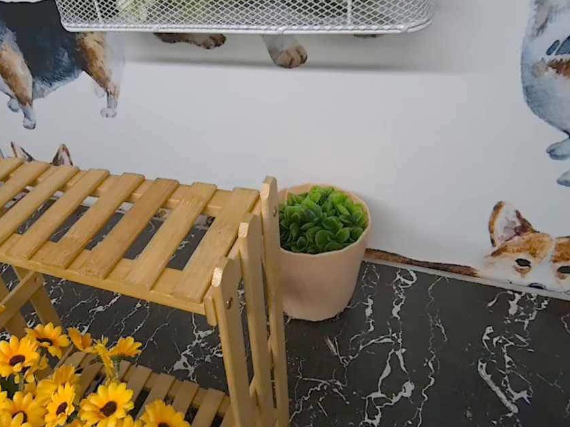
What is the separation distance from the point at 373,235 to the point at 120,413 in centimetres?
46.4

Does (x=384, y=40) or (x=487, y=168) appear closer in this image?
(x=384, y=40)

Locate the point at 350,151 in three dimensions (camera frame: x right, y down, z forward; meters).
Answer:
(0.082, -0.074, 0.625)

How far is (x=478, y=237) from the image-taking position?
63.9cm

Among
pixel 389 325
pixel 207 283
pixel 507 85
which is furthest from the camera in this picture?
pixel 389 325

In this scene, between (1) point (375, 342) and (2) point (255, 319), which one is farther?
(1) point (375, 342)

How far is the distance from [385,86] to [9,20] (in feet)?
1.864

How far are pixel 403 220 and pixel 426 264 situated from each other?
2.92 inches

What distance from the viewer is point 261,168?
0.679m

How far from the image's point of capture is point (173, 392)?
49.2 cm

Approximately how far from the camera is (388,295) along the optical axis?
618 mm

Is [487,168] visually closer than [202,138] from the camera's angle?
Yes

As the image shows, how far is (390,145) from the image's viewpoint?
1.985 ft

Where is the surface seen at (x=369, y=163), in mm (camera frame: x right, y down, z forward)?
(107, -60, 626)

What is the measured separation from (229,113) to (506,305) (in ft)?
1.407

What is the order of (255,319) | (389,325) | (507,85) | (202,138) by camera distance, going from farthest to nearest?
(202,138), (389,325), (507,85), (255,319)

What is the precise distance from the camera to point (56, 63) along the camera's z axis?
2.260 ft

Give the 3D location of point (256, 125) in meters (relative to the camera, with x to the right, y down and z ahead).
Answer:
(-0.045, -0.113, 0.646)

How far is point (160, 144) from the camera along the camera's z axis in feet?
2.341

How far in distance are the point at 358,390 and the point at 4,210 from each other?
1.301ft

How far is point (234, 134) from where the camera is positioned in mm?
663

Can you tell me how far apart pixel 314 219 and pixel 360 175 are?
0.123 m

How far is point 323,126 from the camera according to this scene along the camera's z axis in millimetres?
617
